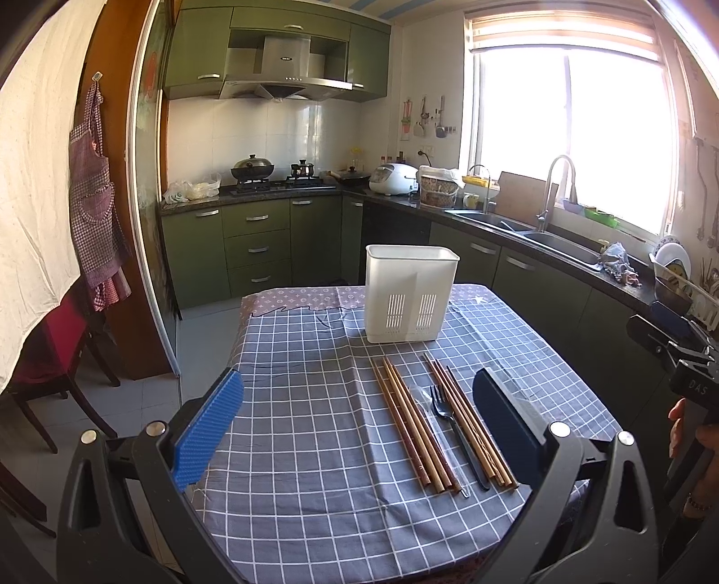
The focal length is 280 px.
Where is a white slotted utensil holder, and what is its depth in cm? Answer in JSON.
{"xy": [411, 300], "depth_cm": 43.9}
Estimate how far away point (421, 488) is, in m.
0.239
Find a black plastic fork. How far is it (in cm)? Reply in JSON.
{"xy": [464, 448], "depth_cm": 28.4}
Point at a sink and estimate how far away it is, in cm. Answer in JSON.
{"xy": [553, 238], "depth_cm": 109.7}
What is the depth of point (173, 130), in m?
1.489
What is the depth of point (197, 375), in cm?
127.5
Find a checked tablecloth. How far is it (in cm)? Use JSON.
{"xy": [310, 431], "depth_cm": 30.6}
